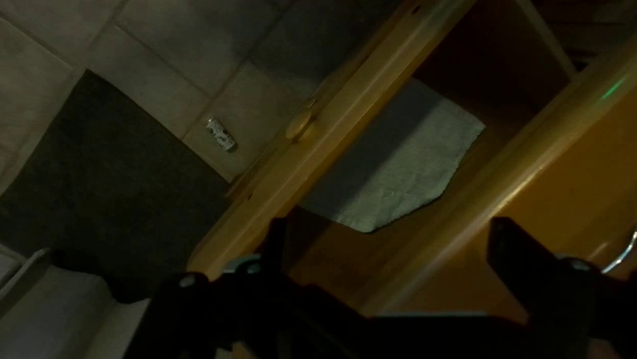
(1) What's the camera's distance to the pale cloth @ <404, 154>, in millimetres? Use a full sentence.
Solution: The camera sees the pale cloth @ <404, 154> at a depth of 539 mm.
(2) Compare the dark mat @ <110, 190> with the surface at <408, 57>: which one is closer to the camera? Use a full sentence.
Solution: Of the dark mat @ <110, 190> and the surface at <408, 57>, the one in front from the camera's view is the surface at <408, 57>.
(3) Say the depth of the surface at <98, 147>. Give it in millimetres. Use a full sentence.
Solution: The camera is separated from the surface at <98, 147> by 1077 mm.
